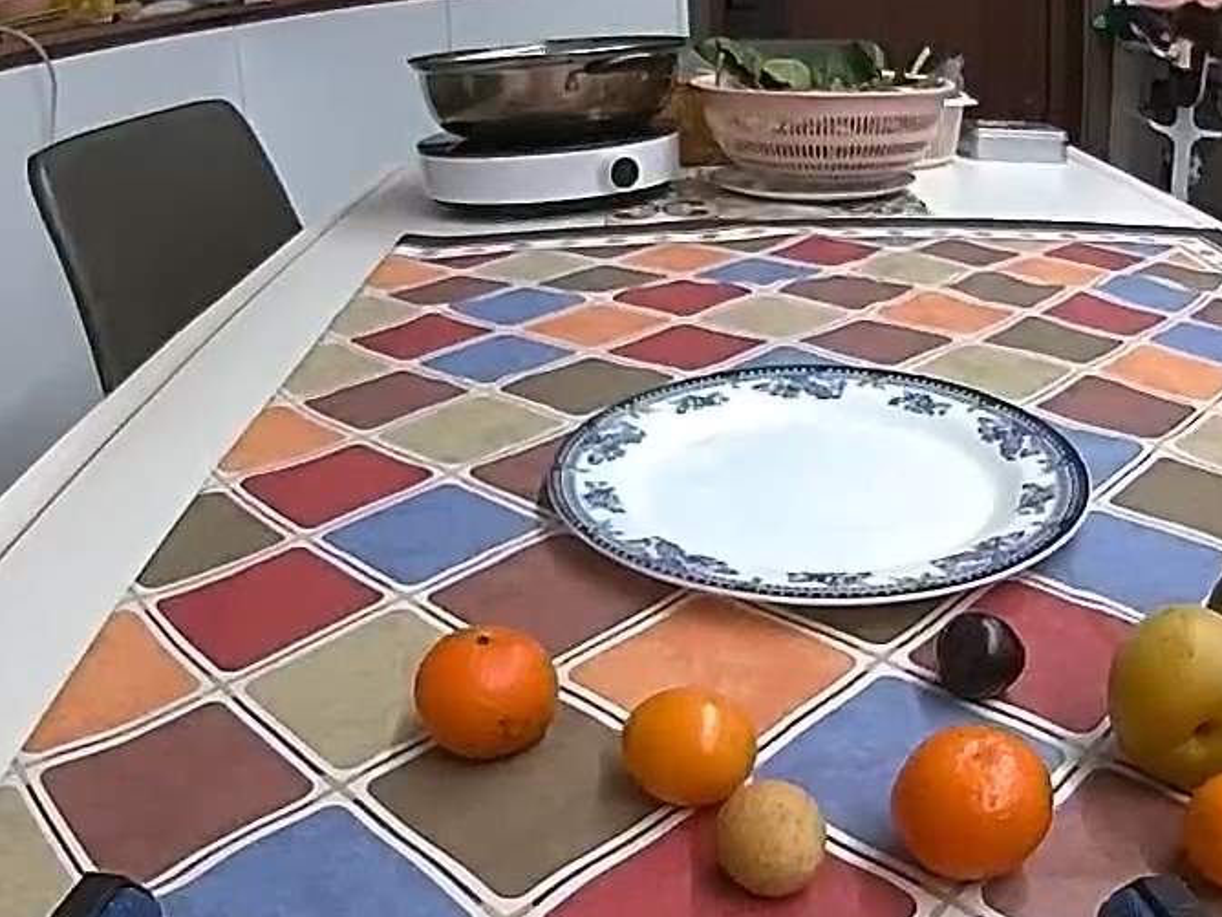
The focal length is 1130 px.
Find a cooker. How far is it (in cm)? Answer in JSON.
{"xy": [544, 127], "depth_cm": 94.6}
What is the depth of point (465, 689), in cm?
30.7
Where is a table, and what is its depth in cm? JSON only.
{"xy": [205, 346], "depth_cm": 69.5}
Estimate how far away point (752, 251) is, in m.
0.81
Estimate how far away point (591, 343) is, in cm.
64.4
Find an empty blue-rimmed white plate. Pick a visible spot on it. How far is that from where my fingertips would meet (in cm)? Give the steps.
Where the fingertips would meet: at (626, 860), depth ≈ 13.1 cm
Empty blue-rimmed white plate: at (1029, 443), depth ≈ 46.4 cm
Ahead = object depth - fingertip depth = 46.4 - 13.1 = 33.3 cm
Right of the fingertips ≈ 17.3 cm
Down from the fingertips ≈ -8.8 cm
Total distance = sqrt(ahead^2 + right^2 + down^2) = sqrt(33.3^2 + 17.3^2 + (-8.8)^2) = 38.5 cm
